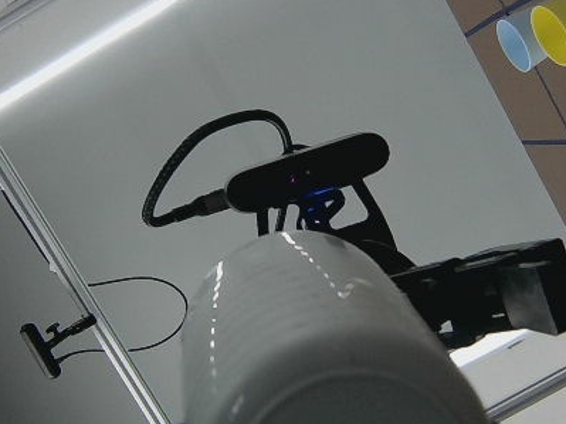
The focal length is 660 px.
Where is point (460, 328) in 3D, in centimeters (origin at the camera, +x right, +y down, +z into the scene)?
(6.9, 4.5, 25.7)

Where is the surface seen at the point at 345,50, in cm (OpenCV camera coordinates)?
(23.6, -61.3, 250.9)

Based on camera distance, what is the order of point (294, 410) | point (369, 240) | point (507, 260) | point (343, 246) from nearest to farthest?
point (294, 410), point (343, 246), point (507, 260), point (369, 240)

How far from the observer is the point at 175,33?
8.177 feet

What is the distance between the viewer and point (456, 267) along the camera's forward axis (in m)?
0.259

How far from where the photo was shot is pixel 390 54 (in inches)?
98.90

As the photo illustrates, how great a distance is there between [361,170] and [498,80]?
1001 millimetres

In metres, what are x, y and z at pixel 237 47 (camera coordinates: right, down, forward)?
(-0.172, -0.623, 2.501)

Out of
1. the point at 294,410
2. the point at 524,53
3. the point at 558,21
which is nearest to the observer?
the point at 294,410

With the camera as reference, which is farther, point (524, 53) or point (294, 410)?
point (524, 53)

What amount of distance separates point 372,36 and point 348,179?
2.288m

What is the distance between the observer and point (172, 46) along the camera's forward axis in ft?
8.192

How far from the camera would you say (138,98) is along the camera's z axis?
8.253ft

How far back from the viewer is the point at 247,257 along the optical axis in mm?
177

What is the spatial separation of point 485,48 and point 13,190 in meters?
0.945

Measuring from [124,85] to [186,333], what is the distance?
2461 millimetres

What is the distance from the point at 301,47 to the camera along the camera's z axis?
2.505m

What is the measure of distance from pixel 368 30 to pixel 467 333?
93.49 inches

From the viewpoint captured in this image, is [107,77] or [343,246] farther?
[107,77]

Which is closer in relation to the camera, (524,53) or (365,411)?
(365,411)

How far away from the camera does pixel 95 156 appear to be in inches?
99.91

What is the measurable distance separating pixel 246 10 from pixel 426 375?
8.193ft

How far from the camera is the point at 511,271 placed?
0.228 metres
